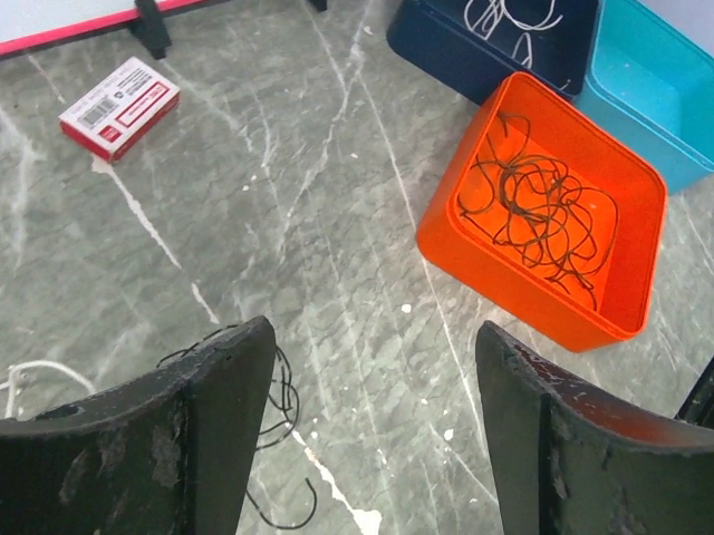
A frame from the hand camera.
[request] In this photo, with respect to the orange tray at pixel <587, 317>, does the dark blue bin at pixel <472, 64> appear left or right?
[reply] left
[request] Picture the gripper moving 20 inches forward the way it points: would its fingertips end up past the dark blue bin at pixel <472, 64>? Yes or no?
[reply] yes
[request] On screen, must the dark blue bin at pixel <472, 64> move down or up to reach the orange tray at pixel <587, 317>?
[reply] down
